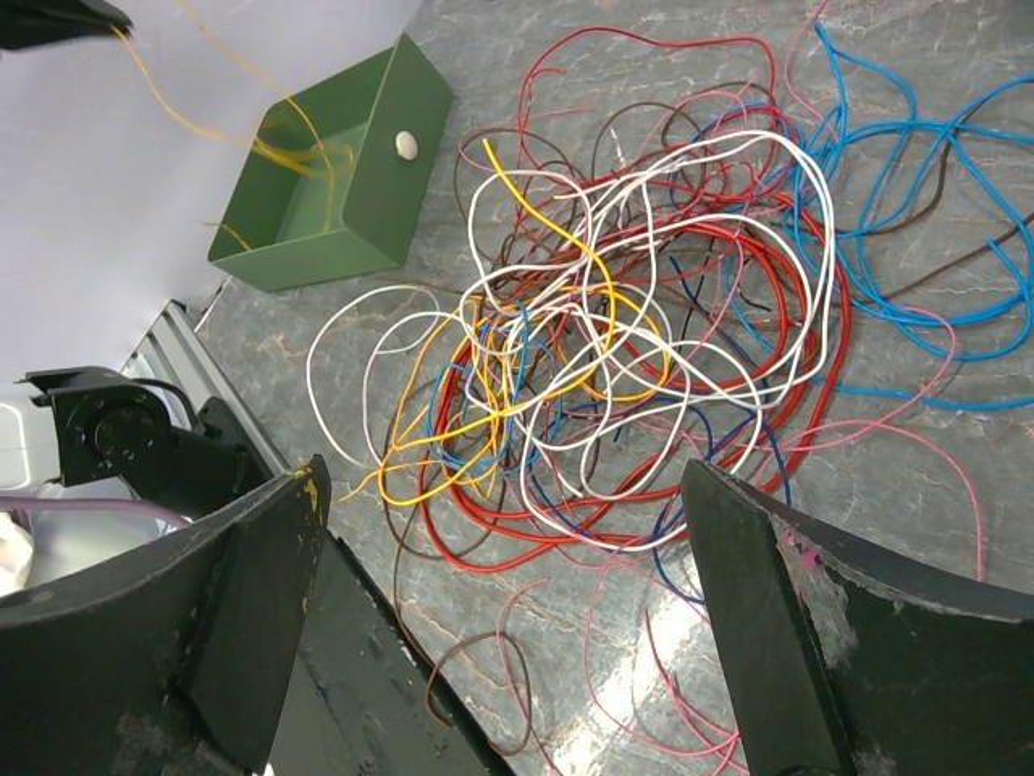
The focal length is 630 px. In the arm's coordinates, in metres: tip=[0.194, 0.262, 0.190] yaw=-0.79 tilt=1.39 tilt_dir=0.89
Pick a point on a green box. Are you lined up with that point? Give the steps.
Green box: pixel (393, 92)
Spot straight below the gripper: (721, 593)
Offset right in the picture ≈ -0.171 m
Offset up in the picture ≈ 0.385 m
Picture right, in the arm's axes = (cos(yaw), sin(yaw)) = (cos(-0.79), sin(-0.79)) = (0.704, -0.710)
Picture up, in the arm's axes = (-sin(yaw), cos(yaw)) = (0.710, 0.704)
Move = offset right · picture right + offset up · picture up = -0.171 · (0.704, -0.710) + 0.385 · (0.710, 0.704) = (0.153, 0.392) m
Goal = tip + move = (0.194, 0.262) + (0.153, 0.392) = (0.347, 0.654) m
Length of the move = √(0.153² + 0.392²) = 0.421 m
Lined up (within 0.02 m)? 0.421 ≥ 0.02, so no
